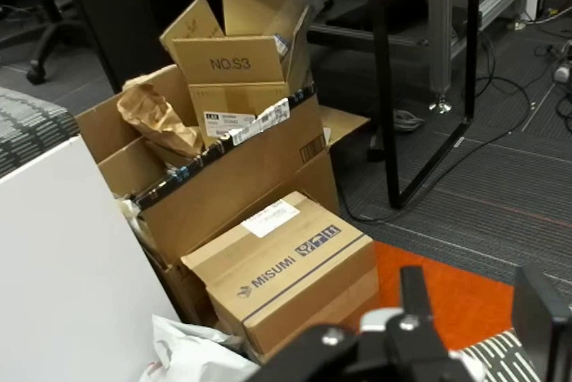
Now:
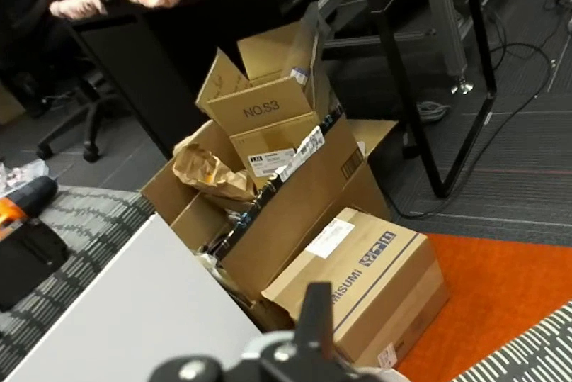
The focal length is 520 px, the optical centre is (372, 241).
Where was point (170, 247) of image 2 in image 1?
[85, 177]
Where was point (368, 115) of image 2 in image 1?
[341, 107]
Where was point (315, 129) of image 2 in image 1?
[282, 100]
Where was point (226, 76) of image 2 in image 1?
[202, 22]
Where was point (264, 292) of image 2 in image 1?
[184, 258]
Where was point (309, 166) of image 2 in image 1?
[266, 137]
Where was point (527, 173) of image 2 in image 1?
[485, 204]
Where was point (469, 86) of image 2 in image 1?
[447, 107]
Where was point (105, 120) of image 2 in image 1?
[61, 45]
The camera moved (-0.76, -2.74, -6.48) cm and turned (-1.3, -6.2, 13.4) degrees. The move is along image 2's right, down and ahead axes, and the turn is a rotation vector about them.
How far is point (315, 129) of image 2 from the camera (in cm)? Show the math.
In image 1: (282, 100)
Lens distortion: small
With the camera's turn undone = (282, 100) rotated by (1.3, 6.2, -13.4) degrees = (307, 108)
Disparity in y = 108 - 129 = -21 px
Pixels from centre = 108 - 241 = -133 px
Depth = (focal length * move down - pixels from centre * move ahead) / disparity = (520 * (-2.74) - (-133) * (-6.48)) / (-21) = (-1424.8 - 861.84) / (-21) = -2286.64 / (-21) = 108.9 cm
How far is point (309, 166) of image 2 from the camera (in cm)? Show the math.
In image 1: (266, 137)
Lens distortion: small
With the camera's turn undone = (266, 137) rotated by (1.3, 6.2, -13.4) degrees = (301, 147)
Disparity in y = 147 - 166 = -19 px
Pixels from centre = 147 - 241 = -94 px
Depth = (focal length * move down - pixels from centre * move ahead) / disparity = (520 * (-2.74) - (-94) * (-6.48)) / (-19) = (-1424.8 - 609.12) / (-19) = -2033.92 / (-19) = 107.0 cm
